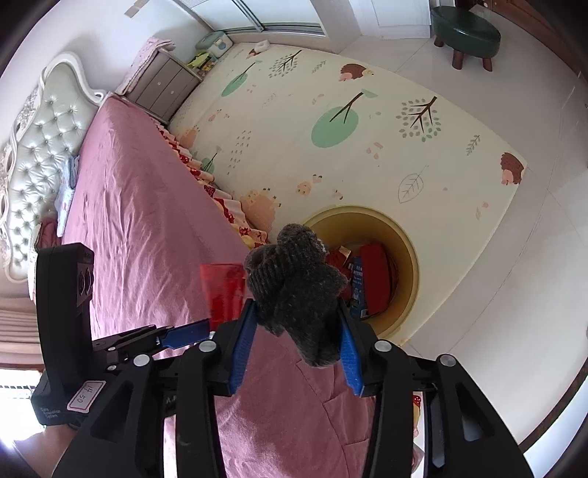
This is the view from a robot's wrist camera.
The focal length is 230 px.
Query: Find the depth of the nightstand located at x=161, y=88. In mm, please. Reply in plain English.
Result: In this image, the depth of the nightstand located at x=161, y=88 is roughly 1068 millimetres.
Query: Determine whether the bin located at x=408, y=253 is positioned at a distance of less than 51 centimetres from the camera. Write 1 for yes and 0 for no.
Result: 1
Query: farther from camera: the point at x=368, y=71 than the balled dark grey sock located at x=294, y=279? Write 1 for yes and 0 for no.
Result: 1
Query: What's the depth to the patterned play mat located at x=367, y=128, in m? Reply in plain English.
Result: The patterned play mat located at x=367, y=128 lies at roughly 0.712 metres from the camera.
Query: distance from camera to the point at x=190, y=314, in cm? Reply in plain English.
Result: The point at x=190, y=314 is at a depth of 26.9 centimetres.
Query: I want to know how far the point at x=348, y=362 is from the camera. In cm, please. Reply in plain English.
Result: Looking through the camera, the point at x=348, y=362 is about 8.5 centimetres away.
